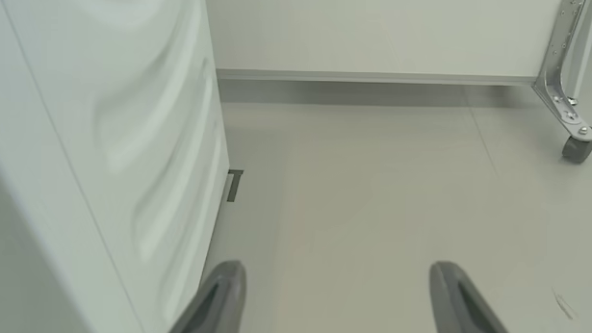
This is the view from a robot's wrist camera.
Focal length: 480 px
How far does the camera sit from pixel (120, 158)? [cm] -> 35.9 cm
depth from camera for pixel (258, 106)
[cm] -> 100.7 cm
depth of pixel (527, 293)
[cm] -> 56.1 cm
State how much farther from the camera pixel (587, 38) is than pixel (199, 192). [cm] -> 27.4 cm
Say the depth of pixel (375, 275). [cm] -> 59.6 cm
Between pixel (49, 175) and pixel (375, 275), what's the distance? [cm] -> 42.7 cm
